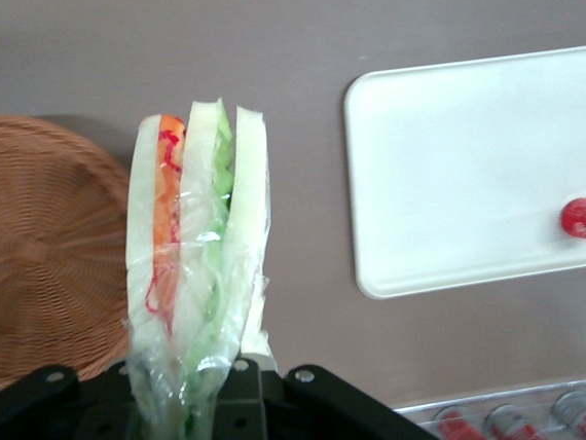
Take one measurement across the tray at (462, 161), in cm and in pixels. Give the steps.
Physical size ≈ 26.9 cm
Edge pixels: (458, 62), (485, 282)
Apparent size = sqrt((485 - 458)^2 + (282 - 62)^2) = 222 px
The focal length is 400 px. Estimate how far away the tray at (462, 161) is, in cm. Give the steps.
Depth = focal length * physical size / apparent size = 400 * 26.9 / 222 = 48.5 cm
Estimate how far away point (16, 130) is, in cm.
36.1
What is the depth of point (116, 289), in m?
0.450
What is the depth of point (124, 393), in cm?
9.8
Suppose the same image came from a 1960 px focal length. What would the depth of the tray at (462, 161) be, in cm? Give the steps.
Depth = focal length * physical size / apparent size = 1960 * 26.9 / 222 = 237.5 cm
